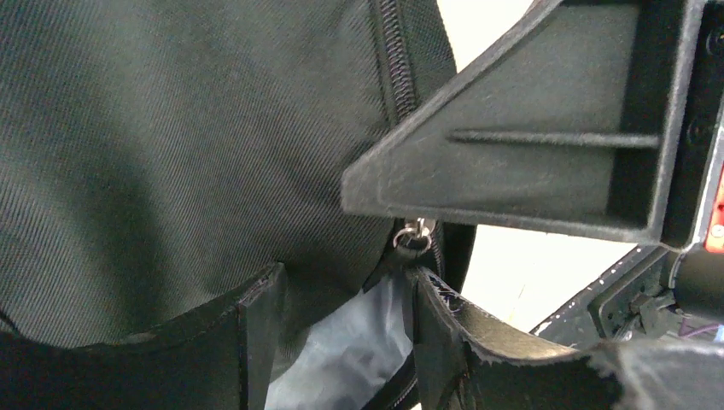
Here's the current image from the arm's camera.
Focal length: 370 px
Roughly how far is the spot at (33,196) from the spot at (260,351) in the actual scene (inches)? Just the number.
Answer: 3.7
depth check: the spot at (33,196) vs the spot at (119,279), which is farther
Answer: spot at (119,279)
camera to the spot at (260,351) distance pls
(Unit: inches) Just the number.
Answer: 4.3
